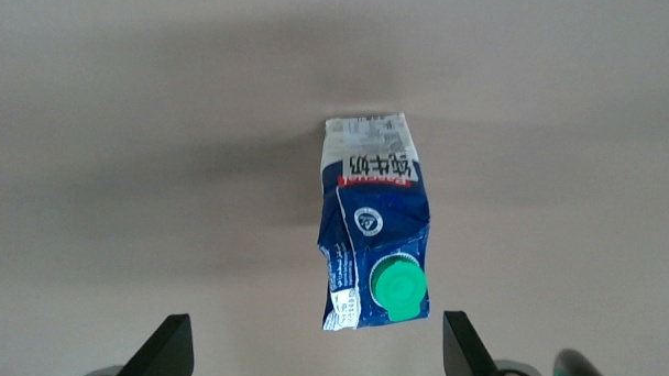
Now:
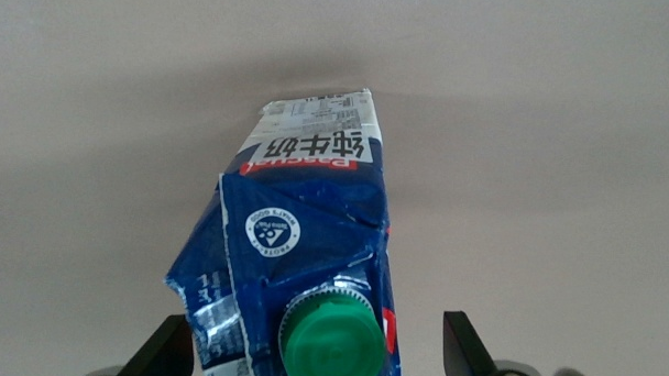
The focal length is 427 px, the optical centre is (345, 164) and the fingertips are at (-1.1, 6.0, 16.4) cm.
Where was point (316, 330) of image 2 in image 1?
[392, 275]
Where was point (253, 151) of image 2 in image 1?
[340, 166]
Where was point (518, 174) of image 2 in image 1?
[513, 179]
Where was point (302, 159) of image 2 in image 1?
[376, 178]
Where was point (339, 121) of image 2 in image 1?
[387, 143]
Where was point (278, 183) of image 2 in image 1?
[367, 193]
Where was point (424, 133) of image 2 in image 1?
[441, 146]
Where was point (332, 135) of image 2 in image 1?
[389, 158]
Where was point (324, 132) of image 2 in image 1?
[380, 153]
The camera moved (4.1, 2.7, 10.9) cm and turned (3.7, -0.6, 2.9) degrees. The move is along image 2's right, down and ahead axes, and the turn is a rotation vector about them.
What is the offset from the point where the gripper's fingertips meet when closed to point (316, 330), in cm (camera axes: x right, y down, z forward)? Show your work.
Same point in image 1: (392, 275)
Lens distortion: small
Corrected for the turn = (392, 275) rotated by (-3.7, 0.6, -2.9) degrees = (404, 302)
Parallax in x = 404 - 316 = 88 px
Pixels from centre = 404 - 345 = 59 px
Depth = (focal length * move right - pixels from centre * move ahead) / parallax = (427 * 4.1 - 59 * 10.9) / 88 = (1750.7 - 643.1) / 88 = 1107.6 / 88 = 12.6 cm
Right of the camera = (x - centre x) * depth / focal length = (316 - 345) * 12.6 / 427 = -0.9 cm
Down from the camera = (y - centre y) * depth / focal length = (330 - 164) * 12.6 / 427 = 4.9 cm
From the fingertips = (right, down, depth) - fingertips = (-0.9, 4.9, 12.6) - (-1.1, 6.0, 16.4) = (0.2, -1.1, -3.8) cm
Between the fingers? maybe
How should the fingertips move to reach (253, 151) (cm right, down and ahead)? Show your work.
Same point in image 1: (340, 166)
Lens distortion: small
Corrected for the turn = (340, 166) rotated by (-3.7, 0.6, -2.9) degrees = (345, 194)
Parallax in x = 345 - 253 = 92 px
Pixels from centre = 345 - 345 = 0 px
Depth = (focal length * move right - pixels from centre * move ahead) / parallax = (427 * 4.1 - 0 * 10.9) / 92 = (1750.7 - 0) / 92 = 1750.7 / 92 = 19.0 cm
Right of the camera = (x - centre x) * depth / focal length = (253 - 345) * 19.0 / 427 = -4.1 cm
Down from the camera = (y - centre y) * depth / focal length = (151 - 164) * 19.0 / 427 = -0.6 cm
From the fingertips = (right, down, depth) - fingertips = (-4.1, -0.6, 19.0) - (-1.1, 6.0, 16.4) = (-3.0, -6.6, 2.6) cm
Between the fingers? no
